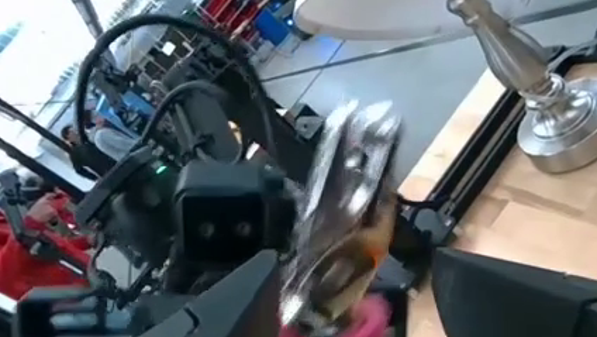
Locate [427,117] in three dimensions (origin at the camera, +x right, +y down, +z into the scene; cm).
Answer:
(73.1, -28.5, 257.0)

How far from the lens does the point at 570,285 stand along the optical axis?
2.68 inches

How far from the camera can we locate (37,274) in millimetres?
2025

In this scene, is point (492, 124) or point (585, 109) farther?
point (492, 124)

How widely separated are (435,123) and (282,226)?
2358 mm

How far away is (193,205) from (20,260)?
2155mm

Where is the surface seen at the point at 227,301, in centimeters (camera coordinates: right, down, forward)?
(-1.2, 2.2, 7.6)

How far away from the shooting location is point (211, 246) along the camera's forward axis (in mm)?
224

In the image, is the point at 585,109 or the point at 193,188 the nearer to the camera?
the point at 193,188

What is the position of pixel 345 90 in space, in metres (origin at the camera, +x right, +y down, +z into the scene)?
(0.406, -0.654, 3.911)

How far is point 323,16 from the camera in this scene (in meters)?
0.533

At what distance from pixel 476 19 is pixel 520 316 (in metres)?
0.493

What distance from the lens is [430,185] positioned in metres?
0.735

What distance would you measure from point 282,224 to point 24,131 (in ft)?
8.560

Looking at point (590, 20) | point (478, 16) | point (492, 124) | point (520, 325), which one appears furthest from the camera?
point (590, 20)

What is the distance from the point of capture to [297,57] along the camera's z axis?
5.431 m

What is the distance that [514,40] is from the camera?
504mm

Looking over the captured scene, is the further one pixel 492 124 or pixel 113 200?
pixel 492 124

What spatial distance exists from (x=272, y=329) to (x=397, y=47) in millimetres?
3793

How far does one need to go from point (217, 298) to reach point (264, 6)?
542.3 centimetres

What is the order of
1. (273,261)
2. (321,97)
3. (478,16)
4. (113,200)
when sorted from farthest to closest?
(321,97)
(478,16)
(113,200)
(273,261)

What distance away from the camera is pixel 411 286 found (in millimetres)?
610

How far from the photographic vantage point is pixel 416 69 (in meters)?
3.108
